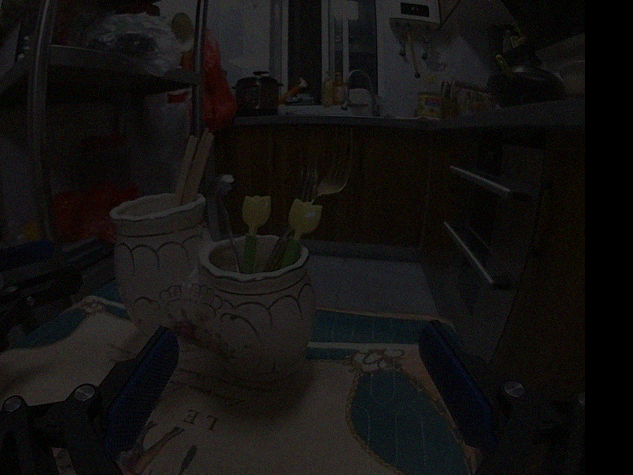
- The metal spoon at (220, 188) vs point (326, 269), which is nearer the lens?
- the metal spoon at (220, 188)
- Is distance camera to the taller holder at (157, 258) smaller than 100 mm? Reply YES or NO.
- NO
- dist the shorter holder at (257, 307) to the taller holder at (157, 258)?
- 82 mm
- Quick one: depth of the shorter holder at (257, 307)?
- 193 mm
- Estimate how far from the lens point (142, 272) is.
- 203 mm
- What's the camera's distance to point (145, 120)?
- 934 mm
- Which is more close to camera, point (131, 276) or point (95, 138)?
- point (131, 276)
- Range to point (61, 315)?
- 278 mm
